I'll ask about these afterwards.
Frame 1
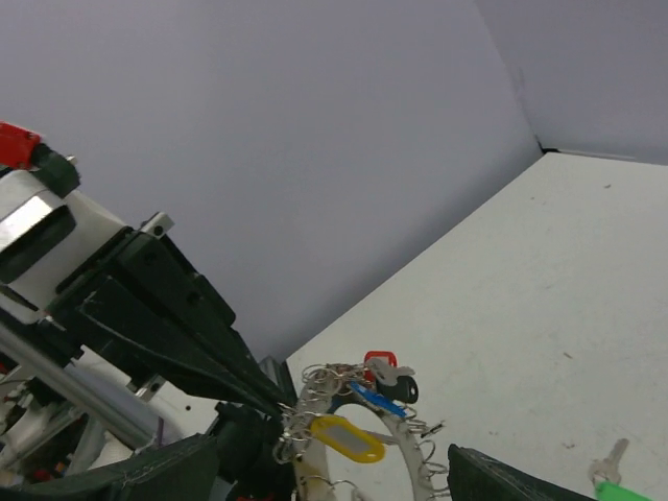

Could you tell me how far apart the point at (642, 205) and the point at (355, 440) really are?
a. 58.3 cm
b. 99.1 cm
a.
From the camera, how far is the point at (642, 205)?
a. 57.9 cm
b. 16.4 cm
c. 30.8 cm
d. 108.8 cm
a.
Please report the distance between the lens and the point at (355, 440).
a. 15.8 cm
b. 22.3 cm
b.
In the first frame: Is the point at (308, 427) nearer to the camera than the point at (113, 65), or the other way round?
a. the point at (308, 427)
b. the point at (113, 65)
a.
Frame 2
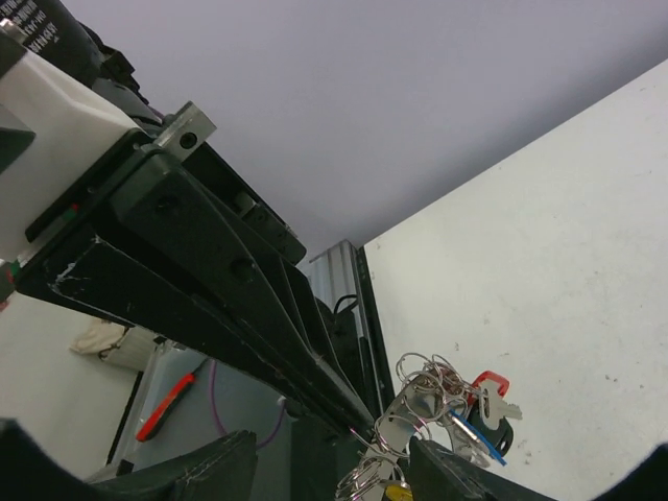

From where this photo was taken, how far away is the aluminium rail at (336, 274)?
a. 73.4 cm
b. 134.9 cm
a.
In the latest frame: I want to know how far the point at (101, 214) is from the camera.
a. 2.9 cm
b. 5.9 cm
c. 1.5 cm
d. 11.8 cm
d.
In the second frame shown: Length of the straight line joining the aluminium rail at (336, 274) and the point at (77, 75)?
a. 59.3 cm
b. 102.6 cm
a.
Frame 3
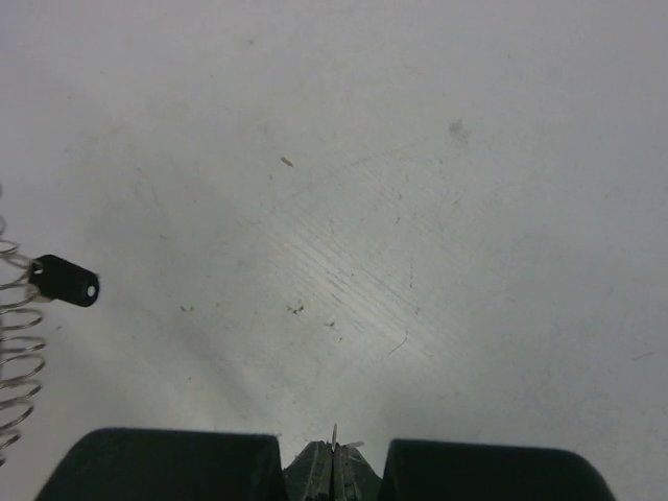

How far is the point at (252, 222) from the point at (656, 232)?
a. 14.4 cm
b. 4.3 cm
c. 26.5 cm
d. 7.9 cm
c.
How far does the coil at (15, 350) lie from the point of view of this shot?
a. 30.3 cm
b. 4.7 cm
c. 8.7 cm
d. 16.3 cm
a.
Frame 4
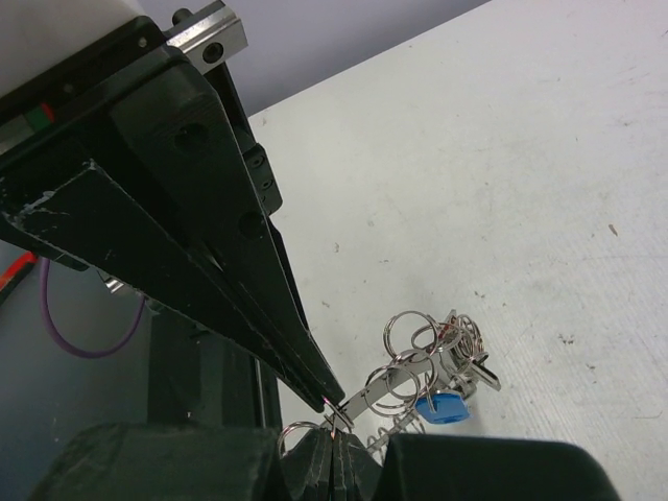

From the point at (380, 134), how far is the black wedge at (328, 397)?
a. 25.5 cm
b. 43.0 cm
b.
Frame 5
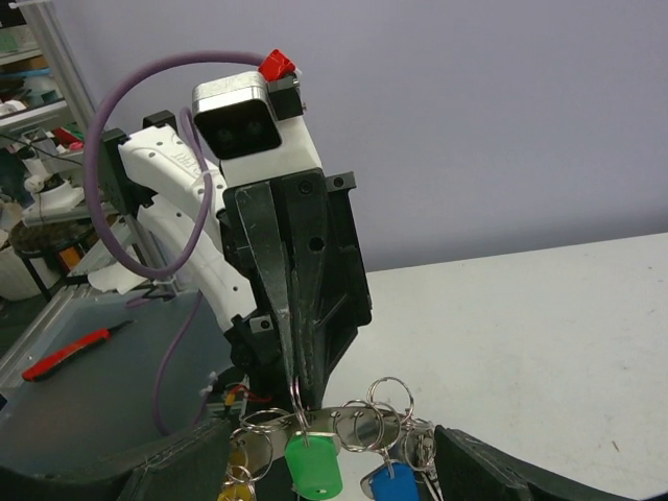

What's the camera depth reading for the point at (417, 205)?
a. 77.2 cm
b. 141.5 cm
a.
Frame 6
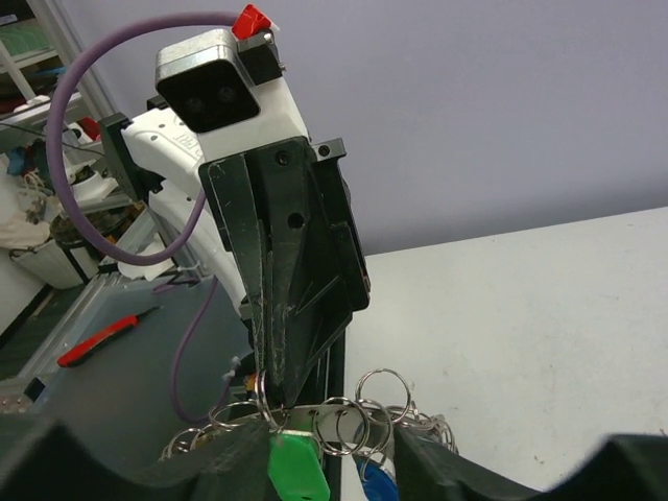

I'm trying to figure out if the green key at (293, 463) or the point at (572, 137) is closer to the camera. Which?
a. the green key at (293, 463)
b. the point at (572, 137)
a.
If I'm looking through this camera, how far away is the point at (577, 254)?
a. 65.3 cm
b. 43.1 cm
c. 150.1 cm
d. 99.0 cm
a.
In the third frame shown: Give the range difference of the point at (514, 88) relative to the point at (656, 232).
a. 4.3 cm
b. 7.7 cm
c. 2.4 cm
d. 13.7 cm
a.
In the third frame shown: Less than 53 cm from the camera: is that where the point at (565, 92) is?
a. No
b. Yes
b.
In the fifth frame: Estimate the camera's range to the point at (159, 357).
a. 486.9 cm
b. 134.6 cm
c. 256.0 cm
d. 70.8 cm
d.
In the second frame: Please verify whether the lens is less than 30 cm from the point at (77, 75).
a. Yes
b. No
a.
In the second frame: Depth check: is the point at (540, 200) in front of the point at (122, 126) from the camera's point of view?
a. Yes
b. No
b.
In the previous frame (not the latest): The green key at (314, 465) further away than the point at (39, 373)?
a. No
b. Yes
a.
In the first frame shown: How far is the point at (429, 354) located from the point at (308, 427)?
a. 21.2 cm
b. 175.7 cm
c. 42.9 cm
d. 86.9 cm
c.
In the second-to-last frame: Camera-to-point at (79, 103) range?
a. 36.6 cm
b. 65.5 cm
b.
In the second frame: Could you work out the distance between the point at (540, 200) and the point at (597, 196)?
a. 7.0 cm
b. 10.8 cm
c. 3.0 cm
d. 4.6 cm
a.
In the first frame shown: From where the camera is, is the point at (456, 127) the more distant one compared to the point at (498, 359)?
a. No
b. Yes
b.
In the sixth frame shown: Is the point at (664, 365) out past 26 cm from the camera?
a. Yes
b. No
a.
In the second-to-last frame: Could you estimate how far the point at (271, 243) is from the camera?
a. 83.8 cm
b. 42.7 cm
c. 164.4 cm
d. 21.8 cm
d.
